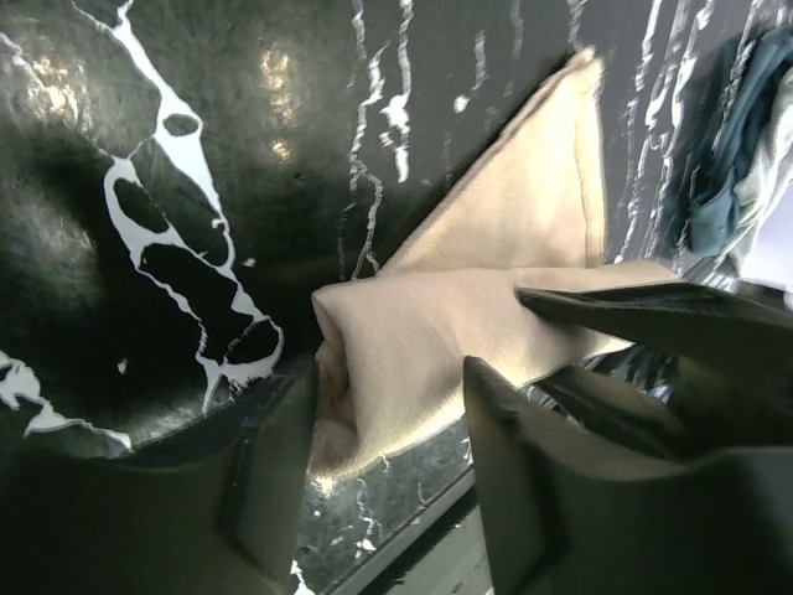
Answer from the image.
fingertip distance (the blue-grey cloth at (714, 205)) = 39 cm
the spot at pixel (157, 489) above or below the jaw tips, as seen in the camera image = below
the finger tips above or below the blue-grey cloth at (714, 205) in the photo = below
